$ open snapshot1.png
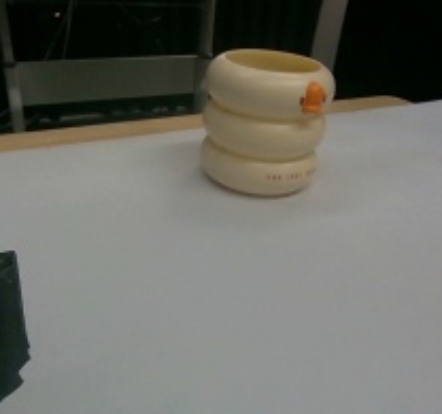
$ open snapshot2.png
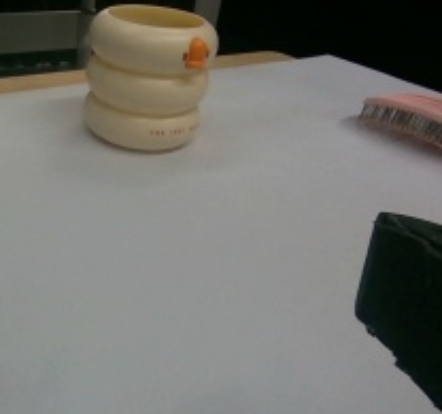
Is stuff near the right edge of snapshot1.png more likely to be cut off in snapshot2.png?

No.

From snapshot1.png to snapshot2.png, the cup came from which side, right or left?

Right.

